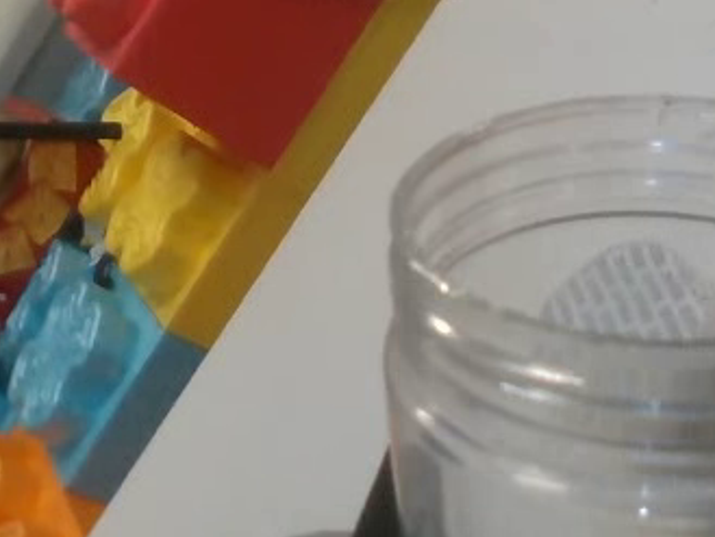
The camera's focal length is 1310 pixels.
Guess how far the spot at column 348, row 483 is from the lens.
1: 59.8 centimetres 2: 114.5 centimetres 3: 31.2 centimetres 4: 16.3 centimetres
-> 1
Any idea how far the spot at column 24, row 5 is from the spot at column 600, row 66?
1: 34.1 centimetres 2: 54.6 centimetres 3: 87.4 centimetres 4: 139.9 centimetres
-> 3
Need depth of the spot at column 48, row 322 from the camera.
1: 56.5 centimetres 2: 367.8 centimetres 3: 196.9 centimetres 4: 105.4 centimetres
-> 4
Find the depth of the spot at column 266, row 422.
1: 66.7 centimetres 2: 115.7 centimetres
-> 1
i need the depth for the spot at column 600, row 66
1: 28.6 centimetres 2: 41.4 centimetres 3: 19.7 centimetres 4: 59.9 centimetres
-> 4
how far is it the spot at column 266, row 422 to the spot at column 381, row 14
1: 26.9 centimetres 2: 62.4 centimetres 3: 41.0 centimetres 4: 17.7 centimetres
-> 3
